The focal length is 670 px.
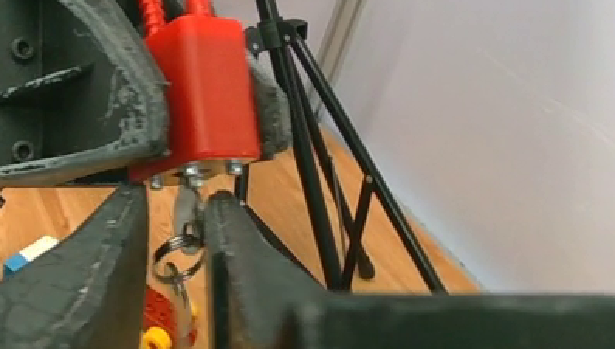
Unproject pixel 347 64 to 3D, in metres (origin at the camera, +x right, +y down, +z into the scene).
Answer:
(0.058, -0.169, 1.029)

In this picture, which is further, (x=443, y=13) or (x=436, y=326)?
(x=443, y=13)

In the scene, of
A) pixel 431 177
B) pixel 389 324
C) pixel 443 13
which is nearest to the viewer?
pixel 389 324

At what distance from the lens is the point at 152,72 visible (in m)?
0.127

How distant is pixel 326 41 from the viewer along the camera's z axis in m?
1.016

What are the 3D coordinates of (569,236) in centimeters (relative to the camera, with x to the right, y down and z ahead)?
(28.2, 6.5, 79.0)

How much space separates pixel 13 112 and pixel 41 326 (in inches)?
4.67

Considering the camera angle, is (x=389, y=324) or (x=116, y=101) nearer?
(x=389, y=324)

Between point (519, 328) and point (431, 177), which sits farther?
point (431, 177)

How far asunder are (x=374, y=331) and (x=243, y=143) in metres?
0.098

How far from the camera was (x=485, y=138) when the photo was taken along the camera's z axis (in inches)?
33.72

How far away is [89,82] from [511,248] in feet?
2.520

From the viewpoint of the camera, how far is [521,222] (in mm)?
836

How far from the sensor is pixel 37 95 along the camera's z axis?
166 mm

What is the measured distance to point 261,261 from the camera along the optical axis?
9.9cm

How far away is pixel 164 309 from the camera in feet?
2.105

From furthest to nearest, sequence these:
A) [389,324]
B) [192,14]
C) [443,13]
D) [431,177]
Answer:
[431,177], [443,13], [192,14], [389,324]

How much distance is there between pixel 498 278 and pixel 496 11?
1.062ft

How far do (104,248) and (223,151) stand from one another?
35 millimetres

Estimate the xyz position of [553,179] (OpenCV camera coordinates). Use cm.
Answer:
(26.9, 0.3, 79.5)

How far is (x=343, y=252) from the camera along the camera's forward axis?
706 mm

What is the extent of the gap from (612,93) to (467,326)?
76.0 cm

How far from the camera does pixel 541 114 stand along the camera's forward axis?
793 millimetres
